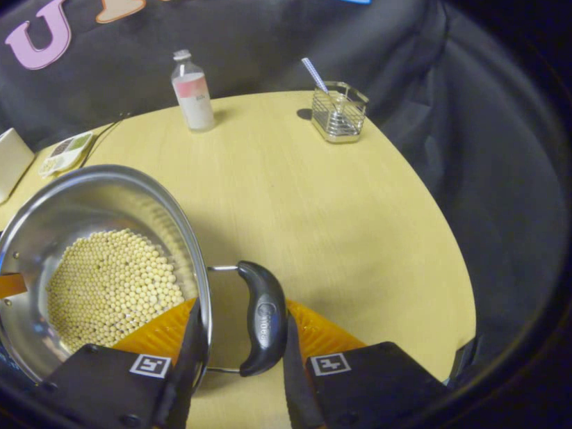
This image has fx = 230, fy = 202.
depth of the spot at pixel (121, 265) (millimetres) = 167
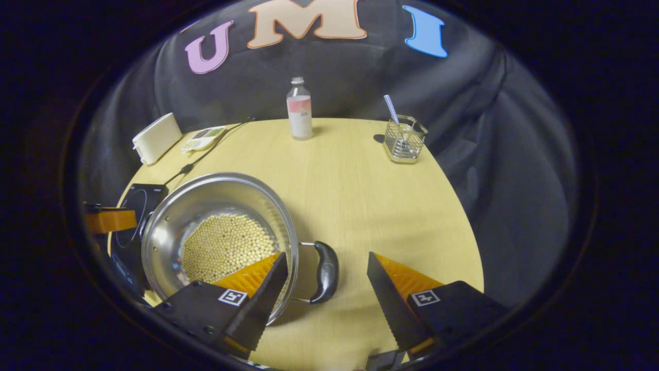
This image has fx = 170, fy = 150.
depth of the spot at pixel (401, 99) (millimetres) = 457
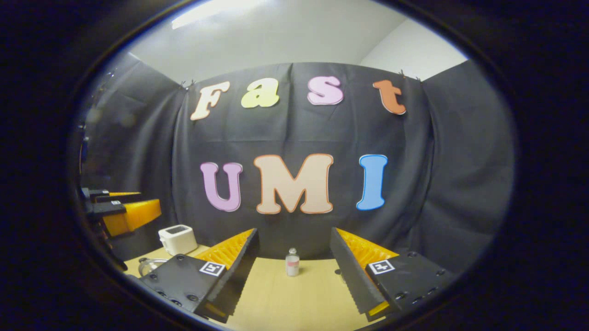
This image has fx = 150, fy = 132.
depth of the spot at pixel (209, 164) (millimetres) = 725
